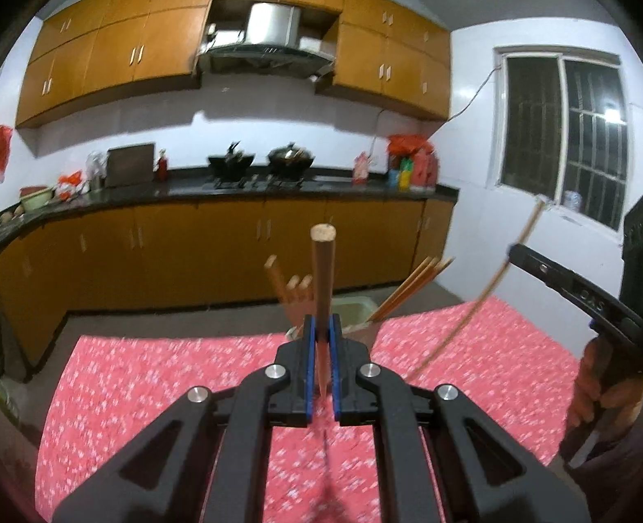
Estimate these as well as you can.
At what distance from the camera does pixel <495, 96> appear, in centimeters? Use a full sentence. Along the camera's viewing axis, pixel <495, 96> is 125.3 centimeters out.
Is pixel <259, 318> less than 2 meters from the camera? yes
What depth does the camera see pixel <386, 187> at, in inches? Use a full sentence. Pixel <386, 187> sits 72.3 inches from the camera.
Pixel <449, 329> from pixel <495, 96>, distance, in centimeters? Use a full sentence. As the crow flies, pixel <449, 329> to pixel <495, 96> is 188.0 centimeters.
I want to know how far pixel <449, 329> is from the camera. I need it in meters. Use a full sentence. Along the camera's viewing axis, pixel <449, 329> is 0.557 meters out.
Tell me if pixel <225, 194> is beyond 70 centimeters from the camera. yes
